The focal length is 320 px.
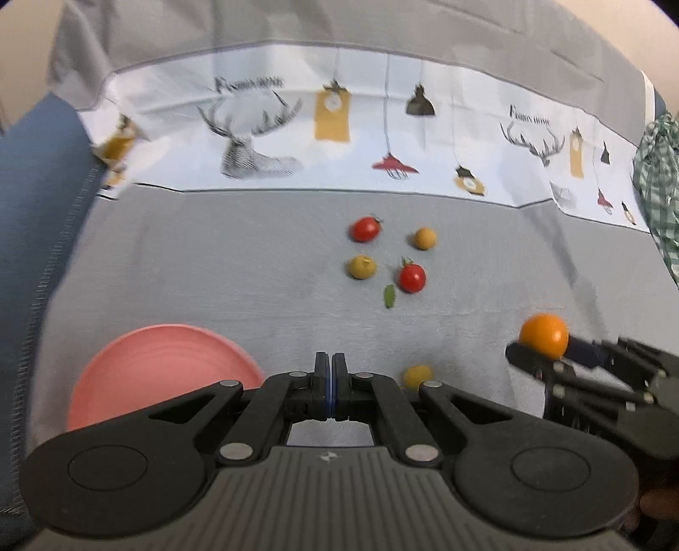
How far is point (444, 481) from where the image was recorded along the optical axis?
1.95 inches

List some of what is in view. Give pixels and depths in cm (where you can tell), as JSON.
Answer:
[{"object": "green leaf", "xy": [388, 296], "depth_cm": 34.6}, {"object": "small yellow fruit", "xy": [418, 376]}, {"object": "tan fruit", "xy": [425, 238], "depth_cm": 38.2}, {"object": "pink plate", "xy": [161, 369], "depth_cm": 25.2}, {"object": "olive-yellow fruit", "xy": [362, 267], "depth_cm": 34.6}, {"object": "printed white cloth", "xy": [340, 140], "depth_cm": 50.3}]

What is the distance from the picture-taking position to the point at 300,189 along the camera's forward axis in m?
0.434

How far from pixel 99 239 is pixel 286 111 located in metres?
0.361

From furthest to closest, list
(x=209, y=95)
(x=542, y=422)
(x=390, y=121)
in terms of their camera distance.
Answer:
1. (x=390, y=121)
2. (x=209, y=95)
3. (x=542, y=422)

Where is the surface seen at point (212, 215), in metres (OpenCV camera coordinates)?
(-0.156, -0.090, 0.385)

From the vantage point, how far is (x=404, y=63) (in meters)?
0.462

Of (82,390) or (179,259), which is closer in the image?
(82,390)

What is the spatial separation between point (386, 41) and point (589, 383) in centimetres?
57.4

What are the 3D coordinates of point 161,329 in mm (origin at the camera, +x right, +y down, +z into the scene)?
(-158, 41, 260)

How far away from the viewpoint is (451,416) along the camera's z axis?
0.240 ft

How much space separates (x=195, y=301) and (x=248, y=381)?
11.4 centimetres

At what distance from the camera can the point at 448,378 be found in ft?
0.965

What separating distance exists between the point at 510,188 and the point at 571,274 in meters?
0.200

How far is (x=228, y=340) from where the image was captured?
265mm

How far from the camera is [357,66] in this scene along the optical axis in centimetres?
45.4

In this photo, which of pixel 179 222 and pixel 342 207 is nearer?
pixel 179 222

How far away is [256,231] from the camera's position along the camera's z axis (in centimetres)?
37.8
